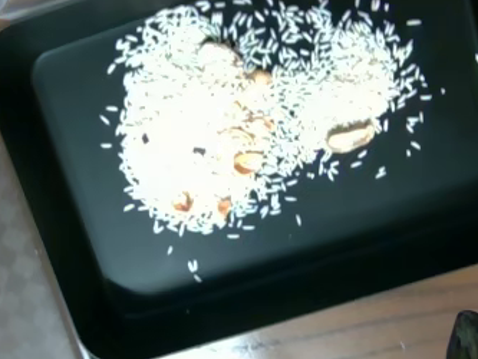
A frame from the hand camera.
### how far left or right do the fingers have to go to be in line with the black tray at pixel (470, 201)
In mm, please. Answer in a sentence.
To be in line with the black tray at pixel (470, 201), the fingertips should slide 151 mm right.

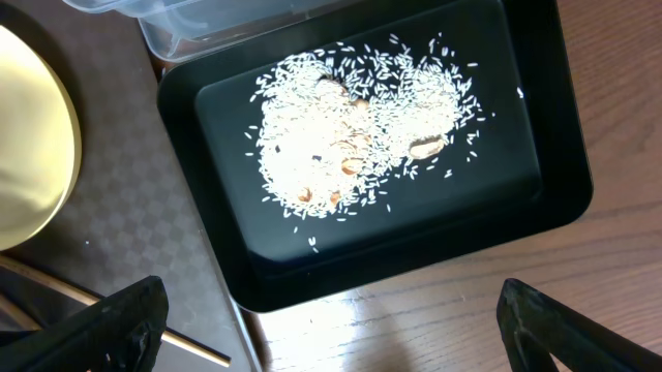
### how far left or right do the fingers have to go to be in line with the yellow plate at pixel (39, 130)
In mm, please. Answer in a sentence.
To be in line with the yellow plate at pixel (39, 130), the fingertips should slide 231 mm left.

